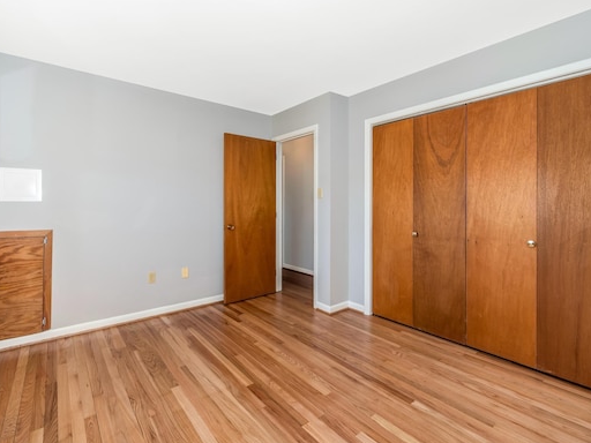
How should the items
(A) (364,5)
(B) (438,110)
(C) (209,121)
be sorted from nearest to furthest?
(A) (364,5) < (B) (438,110) < (C) (209,121)

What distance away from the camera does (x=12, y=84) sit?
2.37 metres

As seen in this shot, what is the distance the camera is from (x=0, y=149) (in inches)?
91.8

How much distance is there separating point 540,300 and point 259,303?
2628 mm

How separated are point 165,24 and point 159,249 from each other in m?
2.13

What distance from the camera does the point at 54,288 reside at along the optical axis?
8.54 ft

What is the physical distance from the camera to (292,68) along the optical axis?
273 cm

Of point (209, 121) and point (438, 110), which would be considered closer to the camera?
point (438, 110)

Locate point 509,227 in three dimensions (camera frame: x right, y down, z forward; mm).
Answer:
(1600, 43, 2370)

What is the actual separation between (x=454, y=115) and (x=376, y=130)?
30.7 inches

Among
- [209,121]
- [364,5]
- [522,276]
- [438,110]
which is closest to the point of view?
[364,5]

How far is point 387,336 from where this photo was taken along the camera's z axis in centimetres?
283

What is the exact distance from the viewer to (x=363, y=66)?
2.72 m

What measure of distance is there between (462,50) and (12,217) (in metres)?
3.89

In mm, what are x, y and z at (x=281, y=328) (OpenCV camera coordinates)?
(-145, 1017, 2958)

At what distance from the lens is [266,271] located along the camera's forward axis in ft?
13.2

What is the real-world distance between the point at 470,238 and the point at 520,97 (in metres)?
1.10

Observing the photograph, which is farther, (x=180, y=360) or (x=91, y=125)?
(x=91, y=125)

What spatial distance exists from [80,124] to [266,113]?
7.03 feet

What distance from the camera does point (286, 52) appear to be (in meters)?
2.43

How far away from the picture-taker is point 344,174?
348cm

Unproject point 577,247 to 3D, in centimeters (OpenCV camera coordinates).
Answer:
(184, 17, 209)

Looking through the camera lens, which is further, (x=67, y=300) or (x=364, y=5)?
(x=67, y=300)
